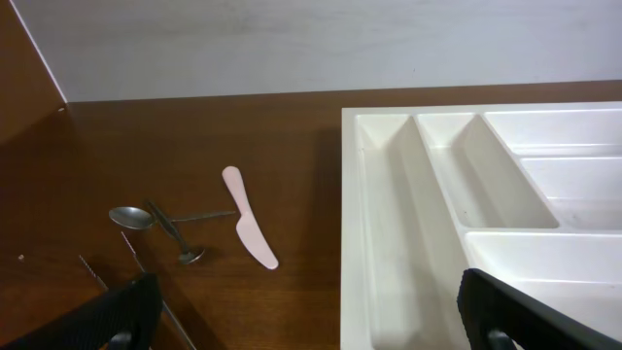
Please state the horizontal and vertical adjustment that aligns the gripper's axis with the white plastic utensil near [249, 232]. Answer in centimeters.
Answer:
Go 6.5cm left and 12.2cm down.
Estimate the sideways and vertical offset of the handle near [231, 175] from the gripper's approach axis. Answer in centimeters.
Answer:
The gripper should go 10.3cm left and 10.5cm down.
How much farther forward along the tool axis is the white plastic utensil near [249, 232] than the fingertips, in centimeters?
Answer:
Looks like 19.3cm.
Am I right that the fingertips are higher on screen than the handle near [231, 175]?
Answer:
No.
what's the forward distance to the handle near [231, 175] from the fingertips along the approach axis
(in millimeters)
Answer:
Estimated 291mm.
